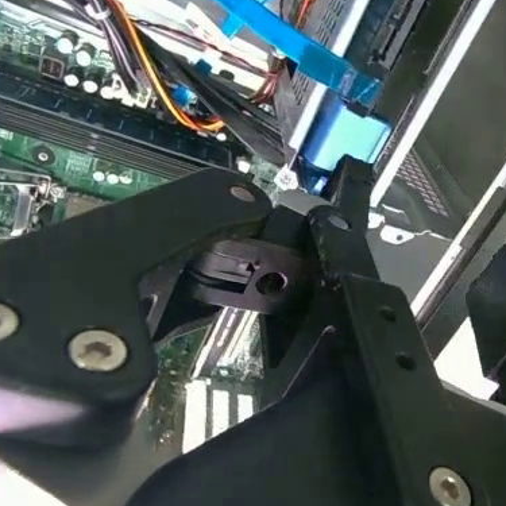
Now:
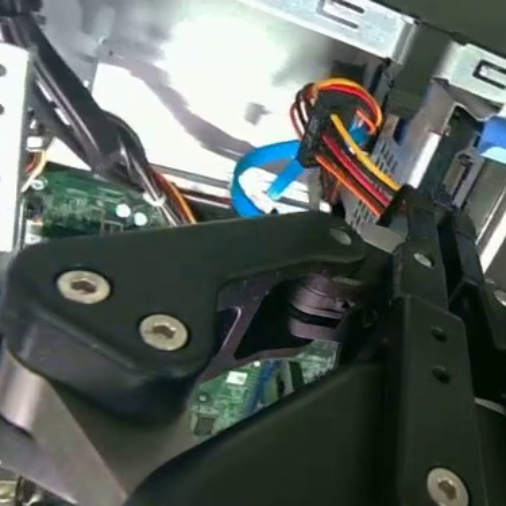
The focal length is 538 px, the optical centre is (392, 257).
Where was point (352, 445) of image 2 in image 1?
on the gripper
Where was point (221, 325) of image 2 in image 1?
on the gripper
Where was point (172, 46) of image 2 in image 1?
out of view
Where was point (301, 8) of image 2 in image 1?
out of view
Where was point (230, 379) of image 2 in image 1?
hidden
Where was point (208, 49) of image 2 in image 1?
out of view
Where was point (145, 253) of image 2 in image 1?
on the gripper
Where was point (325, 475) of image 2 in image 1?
on the gripper
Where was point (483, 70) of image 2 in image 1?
out of view
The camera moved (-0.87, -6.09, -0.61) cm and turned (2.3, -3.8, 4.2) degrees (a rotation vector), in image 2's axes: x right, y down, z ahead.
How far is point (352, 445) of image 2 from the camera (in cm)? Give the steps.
In image 1: it moves with the camera, so can't triangulate
Estimated depth ≈ 7.2 cm
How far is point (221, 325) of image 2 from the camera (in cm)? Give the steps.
In image 1: it moves with the camera, so can't triangulate
Estimated depth ≈ 9.4 cm
